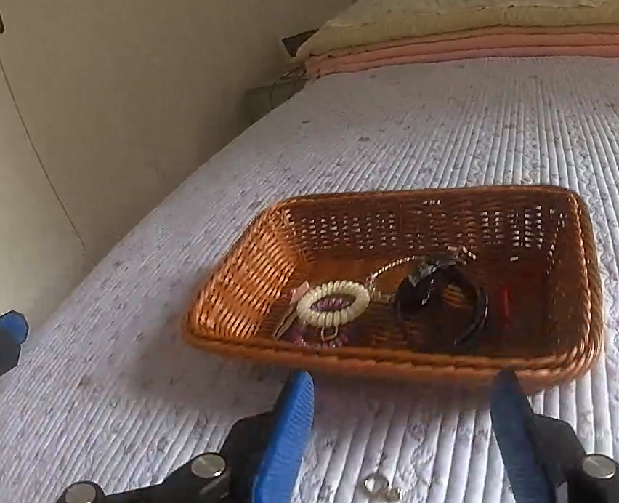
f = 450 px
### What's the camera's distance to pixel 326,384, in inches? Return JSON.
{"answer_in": 12}

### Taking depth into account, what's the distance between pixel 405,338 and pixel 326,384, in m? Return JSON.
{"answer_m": 0.07}

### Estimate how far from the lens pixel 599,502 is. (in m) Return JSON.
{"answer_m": 0.06}

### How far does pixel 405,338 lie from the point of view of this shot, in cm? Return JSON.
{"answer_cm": 30}

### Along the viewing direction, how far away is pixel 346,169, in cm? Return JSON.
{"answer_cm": 61}

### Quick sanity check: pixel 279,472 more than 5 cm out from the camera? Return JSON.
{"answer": true}

